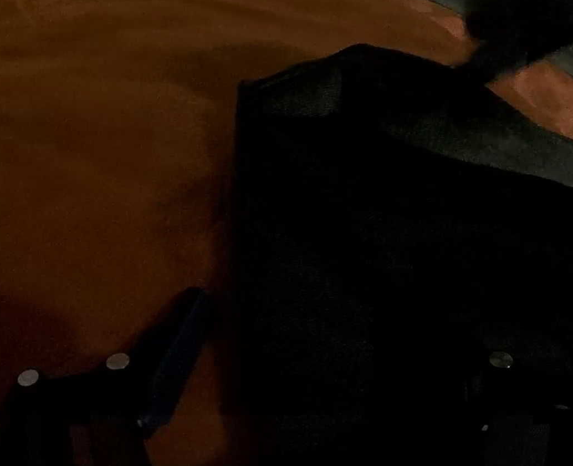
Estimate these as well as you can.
### Am I right that point <228, 1> is closer to the camera than point <224, 205>, or not?
No

### Am I right that point <170, 137> is closer to the camera than point <45, 246>, or not?
No

### Am I right that point <230, 60> is closer to the camera than point <207, 243>, or not?
No

### Please tell me the depth of point <354, 339> as seen from the camera. Round it.
11 centimeters

### What is the Euclidean distance between point <207, 243> and point <170, 137>? Round it.
6 centimeters

